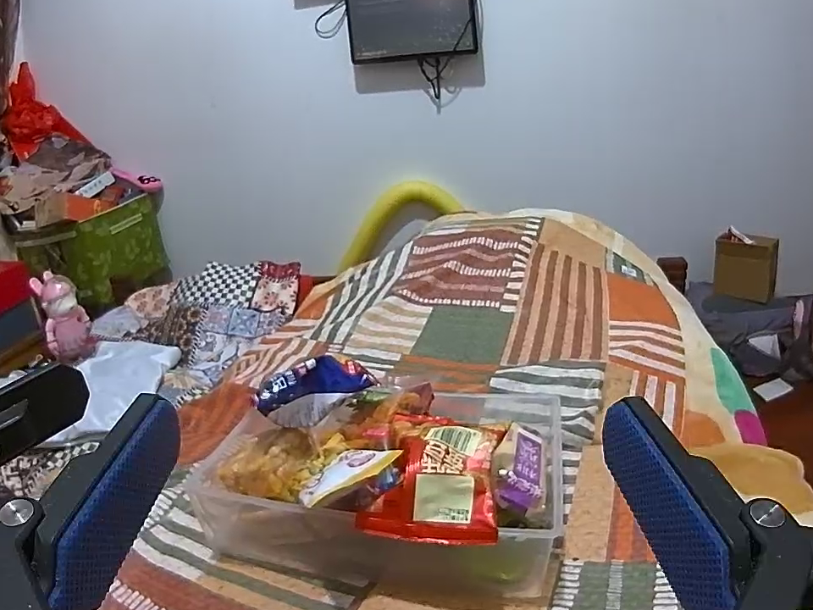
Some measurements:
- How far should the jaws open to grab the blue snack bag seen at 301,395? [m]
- 0.044 meters
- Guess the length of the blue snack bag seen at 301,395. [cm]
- 8.0 centimeters
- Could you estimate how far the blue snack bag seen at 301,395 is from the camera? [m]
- 0.387 meters
